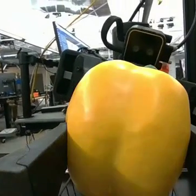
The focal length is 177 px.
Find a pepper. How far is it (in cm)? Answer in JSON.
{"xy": [128, 129], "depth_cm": 7.8}
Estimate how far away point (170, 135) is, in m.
0.077
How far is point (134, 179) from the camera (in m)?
0.075
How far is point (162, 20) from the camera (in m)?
4.766
